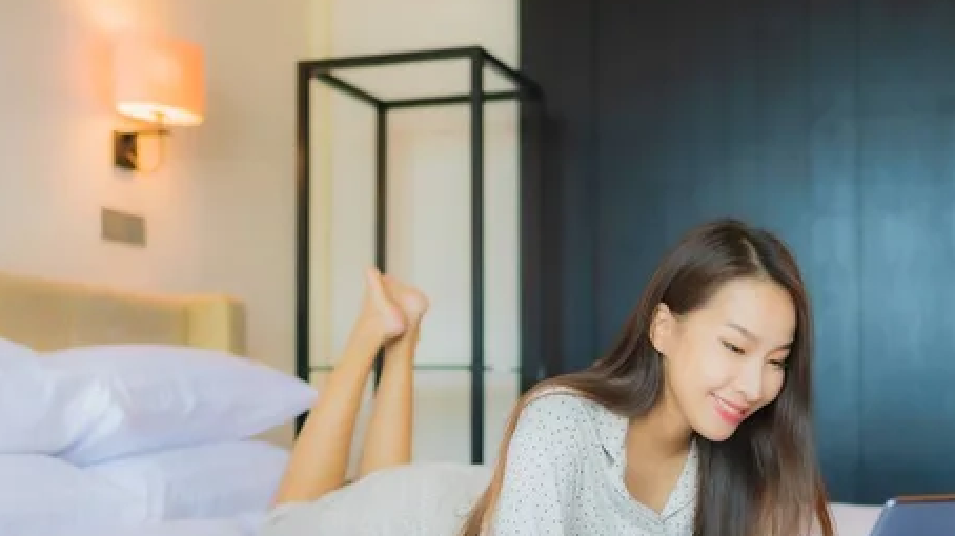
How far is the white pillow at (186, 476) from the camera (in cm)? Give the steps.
Edges: (86, 469), (286, 450)
True size ≈ 33.7 cm
Size in the image = √((286 - 86)² + (469 - 450)²) = 201 px
Focal length ≈ 1250 px
Distance = focal length × true size / size in the image = 1250 × 33.7 / 201 = 209.6 cm
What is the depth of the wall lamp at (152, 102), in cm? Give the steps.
Edges: (152, 35), (152, 170)
True size ≈ 28.2 cm
Size in the image = 170 - 35 = 135 px
Distance = focal length × true size / size in the image = 1250 × 28.2 / 135 = 261.1 cm
